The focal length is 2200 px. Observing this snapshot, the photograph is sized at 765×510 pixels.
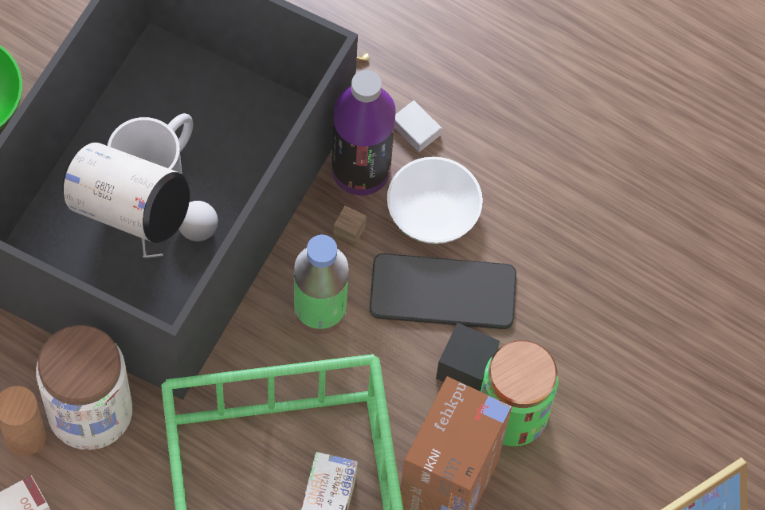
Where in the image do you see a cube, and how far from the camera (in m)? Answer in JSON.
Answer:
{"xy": [350, 225], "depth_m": 2.327}

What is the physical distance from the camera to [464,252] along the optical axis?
92.43 inches

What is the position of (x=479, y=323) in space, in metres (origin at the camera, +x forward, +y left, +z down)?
(2.305, -0.101, 0.072)

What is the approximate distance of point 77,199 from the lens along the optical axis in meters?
2.20

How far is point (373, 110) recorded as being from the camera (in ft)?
7.32

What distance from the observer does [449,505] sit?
2128mm

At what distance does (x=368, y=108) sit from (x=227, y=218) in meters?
0.22

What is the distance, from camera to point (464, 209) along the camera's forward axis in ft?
7.74

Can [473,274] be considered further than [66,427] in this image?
Yes

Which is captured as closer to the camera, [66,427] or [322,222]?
[66,427]

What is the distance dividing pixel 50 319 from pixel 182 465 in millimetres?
202

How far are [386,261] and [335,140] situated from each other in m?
0.14

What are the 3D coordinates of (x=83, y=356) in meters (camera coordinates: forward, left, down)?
(2.135, 0.290, 0.098)

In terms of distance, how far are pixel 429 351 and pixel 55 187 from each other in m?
0.44

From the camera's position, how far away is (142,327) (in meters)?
2.14

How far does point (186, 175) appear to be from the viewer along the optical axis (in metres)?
2.37

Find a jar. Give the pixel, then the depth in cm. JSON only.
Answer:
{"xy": [523, 388], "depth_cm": 215.5}

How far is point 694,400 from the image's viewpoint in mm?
2286
